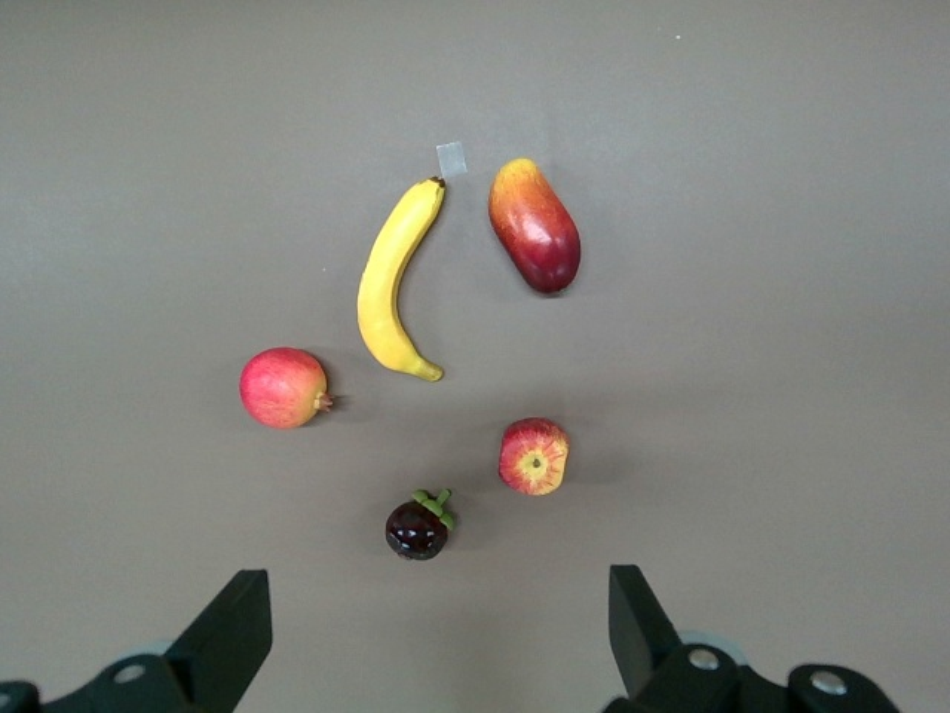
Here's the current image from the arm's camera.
[INFO] move to the lookalike red fruit at pixel (285, 379) in tool frame (m; positive means right and up and forward): (-0.166, 0.016, 0.359)
[INFO] the apple at pixel (536, 444) side relative to gripper (left/right): right
[INFO] Up or down in image to aim the gripper at the banana at pixel (413, 214): up
